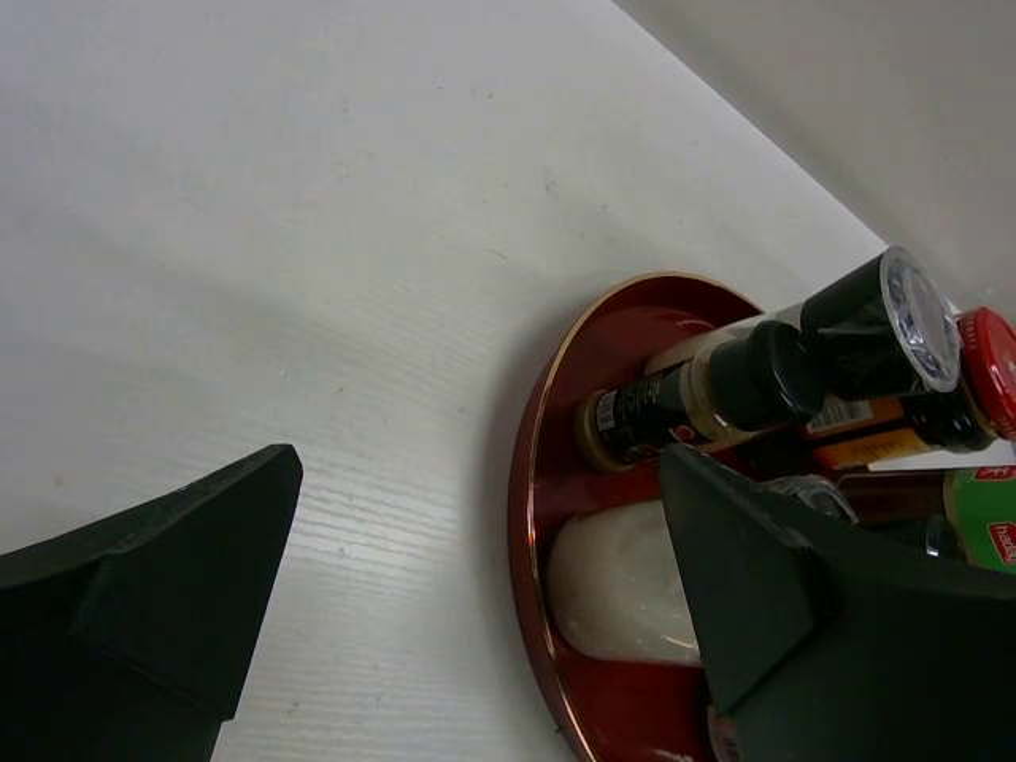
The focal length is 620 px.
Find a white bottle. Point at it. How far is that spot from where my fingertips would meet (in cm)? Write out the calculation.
Where the fingertips would meet: pixel (476, 459), depth: about 14.9 cm
White bottle: pixel (629, 588), depth: about 22.9 cm
Ahead = object depth - fingertip depth = 22.9 - 14.9 = 8.0 cm
Right of the fingertips: about 5.4 cm
Down from the fingertips: about 5.7 cm
Straight-line distance = sqrt(ahead^2 + right^2 + down^2) = sqrt(8.0^2 + 5.4^2 + 5.7^2) = 11.2 cm
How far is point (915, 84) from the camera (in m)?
0.522
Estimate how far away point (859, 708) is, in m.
0.068
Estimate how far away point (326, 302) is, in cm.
24.7
